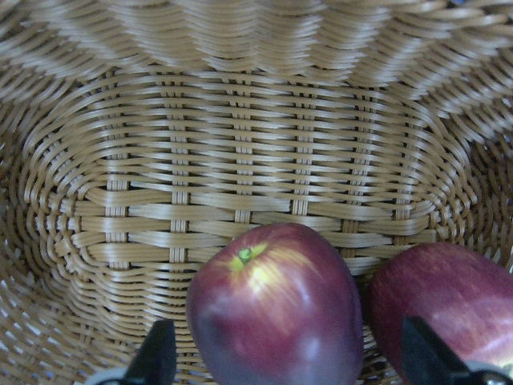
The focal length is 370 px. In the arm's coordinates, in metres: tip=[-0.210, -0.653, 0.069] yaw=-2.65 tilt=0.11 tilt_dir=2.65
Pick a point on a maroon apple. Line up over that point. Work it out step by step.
Maroon apple: at (275, 313)
Where the gripper would land: (285, 326)
Error right in the picture: about -0.005 m
Error up in the picture: about 0.013 m
Picture right, in the arm's axes = (cos(yaw), sin(yaw)) = (cos(-2.65), sin(-2.65)) = (-0.882, -0.472)
Picture up, in the arm's axes = (-sin(yaw), cos(yaw)) = (0.472, -0.882)
Move = error right * picture right + error up * picture up = -0.005 * (-0.882, -0.472) + 0.013 * (0.472, -0.882) = (0.011, -0.009) m
Goal = tip + move = (-0.210, -0.653) + (0.011, -0.009) = (-0.199, -0.662) m
Distance to move = sqrt(0.011^2 + (-0.009)^2) = 0.014 m
Lined up before the move (within 0.02 m)? 0.014 < 0.02, so yes
